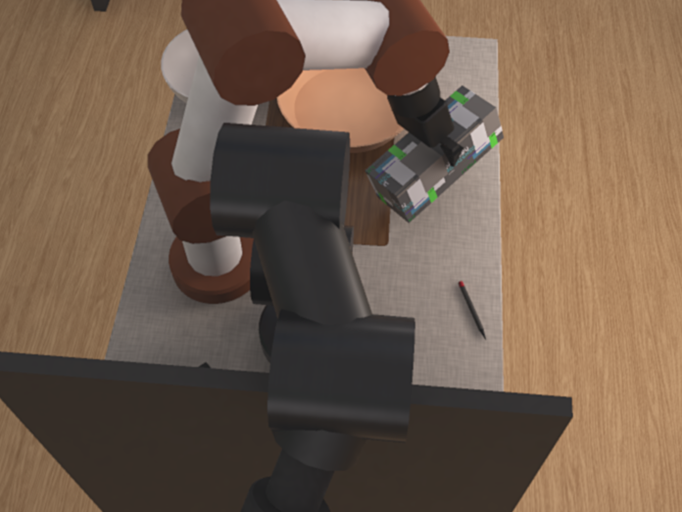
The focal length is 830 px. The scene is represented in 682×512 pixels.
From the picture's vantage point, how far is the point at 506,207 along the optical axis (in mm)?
2222

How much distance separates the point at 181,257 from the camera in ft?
3.953

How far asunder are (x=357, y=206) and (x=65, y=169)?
1279mm

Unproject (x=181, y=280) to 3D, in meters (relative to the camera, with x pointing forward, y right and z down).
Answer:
(1.185, -0.226, 0.034)

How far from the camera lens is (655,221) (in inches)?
86.54

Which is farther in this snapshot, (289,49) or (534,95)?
(534,95)

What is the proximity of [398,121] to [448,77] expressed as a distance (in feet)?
0.985

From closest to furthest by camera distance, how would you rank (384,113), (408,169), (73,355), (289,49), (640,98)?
(289,49) → (408,169) → (384,113) → (73,355) → (640,98)

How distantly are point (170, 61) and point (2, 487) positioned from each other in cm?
104.0

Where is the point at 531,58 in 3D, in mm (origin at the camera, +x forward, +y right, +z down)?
(2515, 580, -600)

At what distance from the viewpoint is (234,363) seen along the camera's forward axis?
1.155 meters

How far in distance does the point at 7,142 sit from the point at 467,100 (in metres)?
1.589

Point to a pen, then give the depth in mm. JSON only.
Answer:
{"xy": [471, 308], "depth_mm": 1191}

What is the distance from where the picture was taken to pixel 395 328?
68.1 centimetres

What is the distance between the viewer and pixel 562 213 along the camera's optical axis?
2.212 meters

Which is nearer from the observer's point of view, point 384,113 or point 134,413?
point 134,413

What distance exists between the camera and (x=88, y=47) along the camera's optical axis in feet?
8.330

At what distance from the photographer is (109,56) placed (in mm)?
2519

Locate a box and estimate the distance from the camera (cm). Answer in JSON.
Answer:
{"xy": [430, 168], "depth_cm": 118.4}
